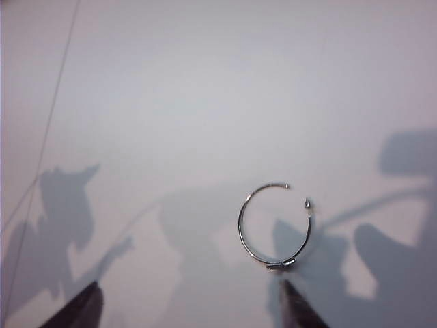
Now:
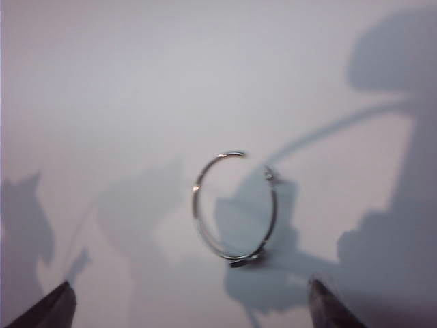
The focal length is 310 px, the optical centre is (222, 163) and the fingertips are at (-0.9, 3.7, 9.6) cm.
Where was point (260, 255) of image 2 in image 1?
[291, 263]
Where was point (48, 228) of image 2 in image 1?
[91, 217]
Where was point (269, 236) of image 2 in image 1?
[300, 251]
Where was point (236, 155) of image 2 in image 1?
[282, 186]
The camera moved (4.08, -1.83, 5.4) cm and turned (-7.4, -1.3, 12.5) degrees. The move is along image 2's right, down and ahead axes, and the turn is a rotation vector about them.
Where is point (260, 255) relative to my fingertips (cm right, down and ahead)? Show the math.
Same point in image 1: (291, 263)
Lens distortion: small
Without the rotation = (291, 263) rotated by (7.4, 1.3, -12.5) degrees = (312, 204)
Disparity in x = 312 - 260 = 52 px
Pixels from centre = 312 - 222 = 90 px
Depth = (focal length * move right - pixels from centre * move ahead) / disparity = (310 * 4.08 - 90 * 5.4) / 52 = (1264.8 - 486) / 52 = 778.8 / 52 = 15.0 cm
Right of the camera = (x - centre x) * depth / focal length = (260 - 222) * 15.0 / 310 = 1.8 cm
Down from the camera = (y - centre y) * depth / focal length = (255 - 163) * 15.0 / 310 = 4.5 cm
Offset = (right, down, depth) - fingertips = (1.8, 4.5, 15.0) - (-0.9, 3.7, 9.6) = (2.7, 0.8, 5.4) cm
Between the fingers? no
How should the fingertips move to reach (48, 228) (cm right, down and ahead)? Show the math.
Same point in image 1: (91, 217)
Lens distortion: small
Without the rotation = (91, 217) rotated by (7.4, 1.3, -12.5) degrees = (112, 202)
Disparity in x = 112 - 48 = 64 px
Pixels from centre = 112 - 222 = -110 px
Depth = (focal length * move right - pixels from centre * move ahead) / disparity = (310 * 4.08 - (-110) * 5.4) / 64 = (1264.8 - (-594)) / 64 = 1858.8 / 64 = 29.0 cm
Right of the camera = (x - centre x) * depth / focal length = (48 - 222) * 29.0 / 310 = -16.3 cm
Down from the camera = (y - centre y) * depth / focal length = (228 - 163) * 29.0 / 310 = 6.1 cm
Offset = (right, down, depth) - fingertips = (-16.3, 6.1, 29.0) - (-0.9, 3.7, 9.6) = (-15.4, 2.4, 19.4) cm
Between the fingers? no
